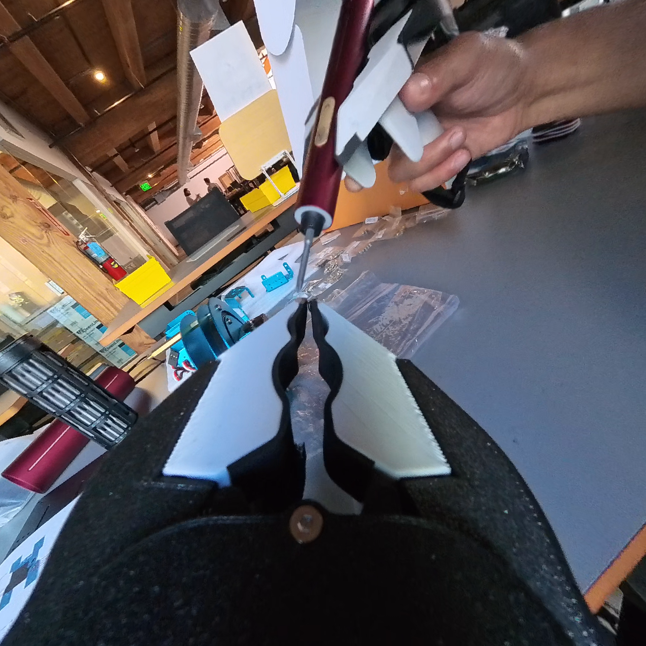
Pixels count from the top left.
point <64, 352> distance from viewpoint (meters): 3.204
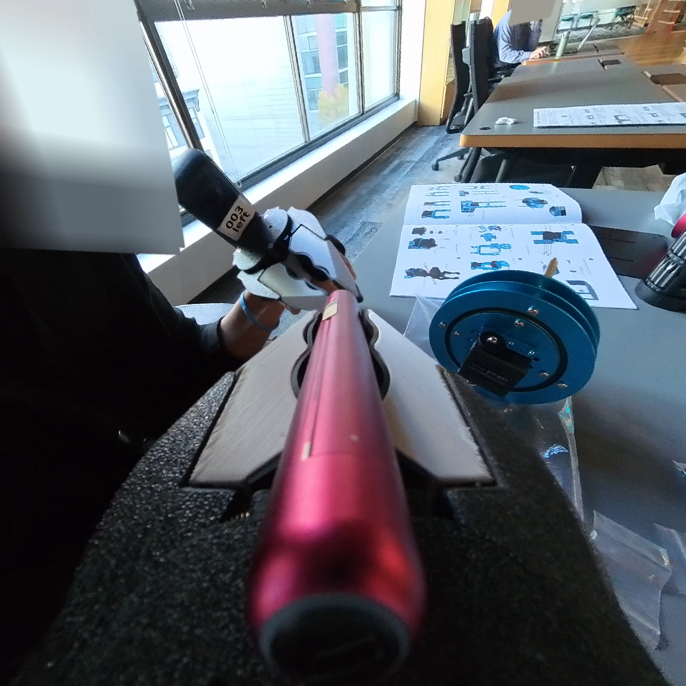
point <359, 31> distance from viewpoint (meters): 2.803
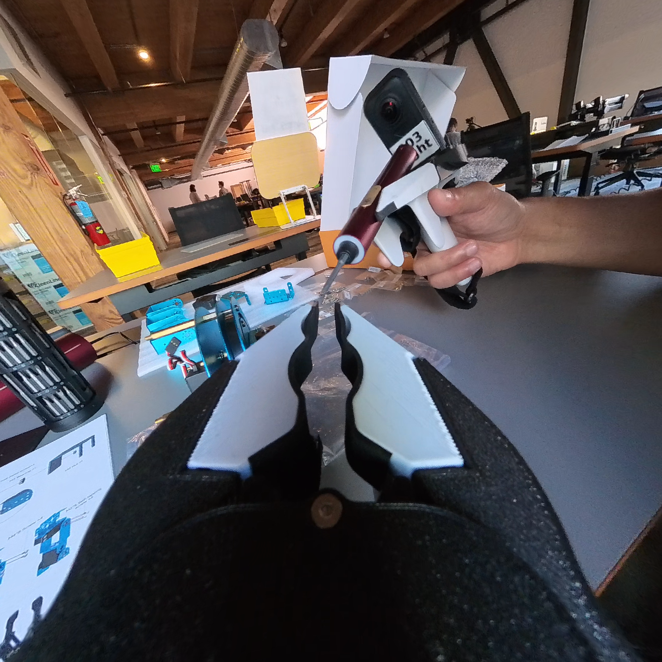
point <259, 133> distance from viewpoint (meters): 1.181
